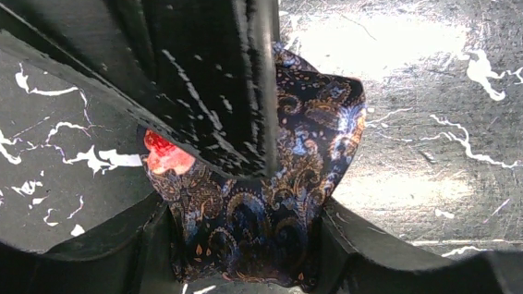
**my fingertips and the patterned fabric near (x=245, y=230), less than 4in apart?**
Yep.

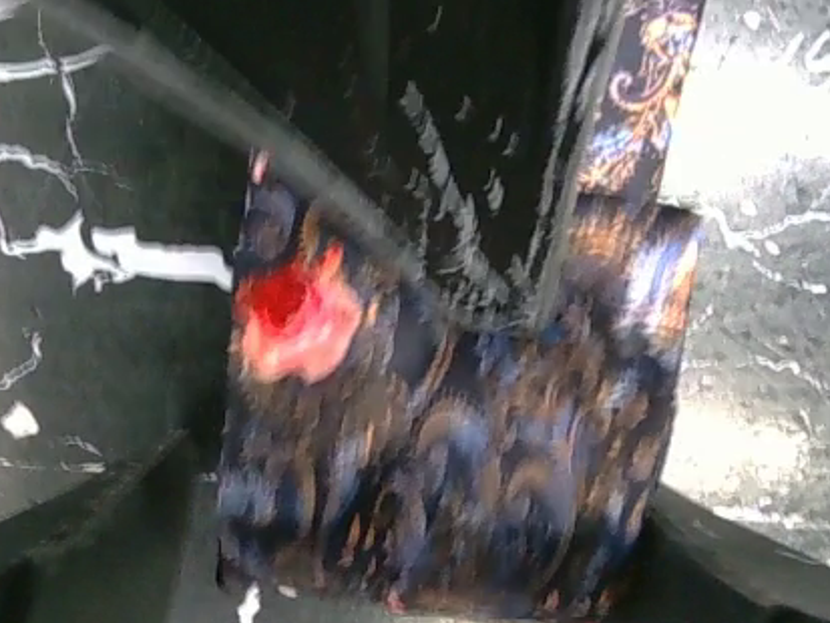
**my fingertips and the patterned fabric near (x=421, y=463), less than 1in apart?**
Nope.

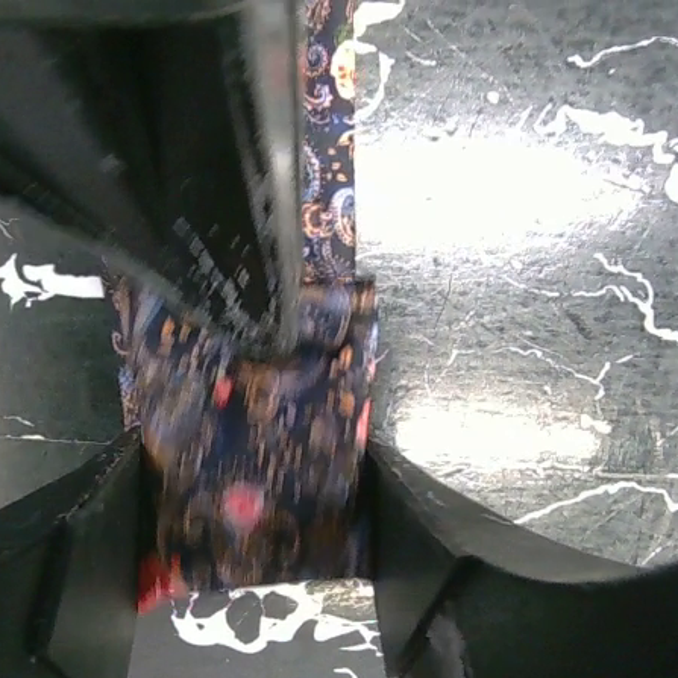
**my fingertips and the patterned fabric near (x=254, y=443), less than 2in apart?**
Yep.

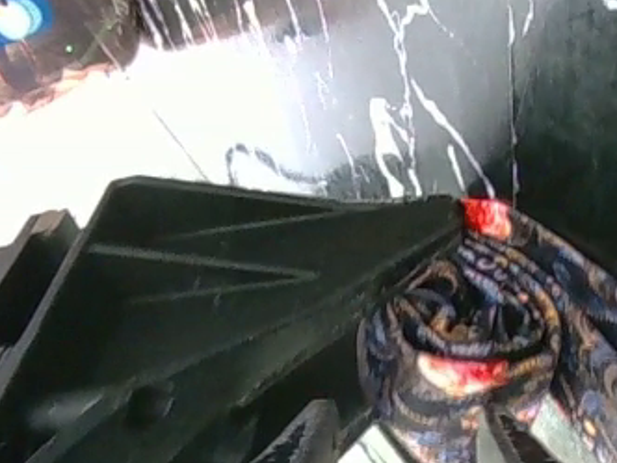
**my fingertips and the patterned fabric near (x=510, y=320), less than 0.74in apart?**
Nope.

